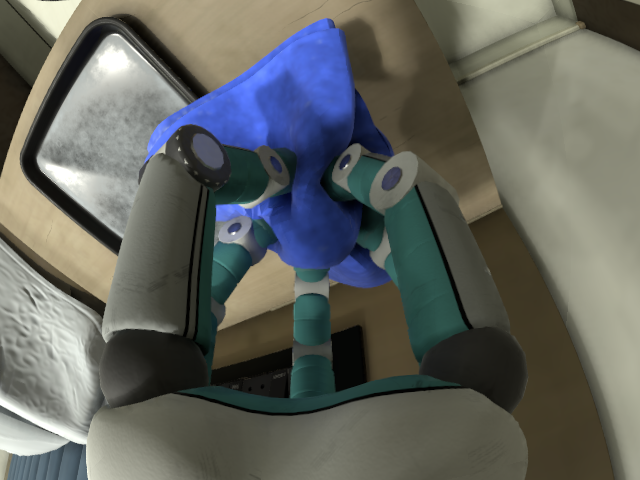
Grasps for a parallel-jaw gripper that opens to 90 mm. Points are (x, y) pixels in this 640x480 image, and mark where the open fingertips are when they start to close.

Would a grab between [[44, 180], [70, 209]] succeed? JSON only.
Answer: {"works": false, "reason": "too_narrow"}

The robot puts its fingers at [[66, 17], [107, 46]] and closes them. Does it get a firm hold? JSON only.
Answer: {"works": false, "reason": "off_balance"}

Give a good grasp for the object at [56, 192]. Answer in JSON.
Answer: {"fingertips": [[41, 87], [65, 112]]}

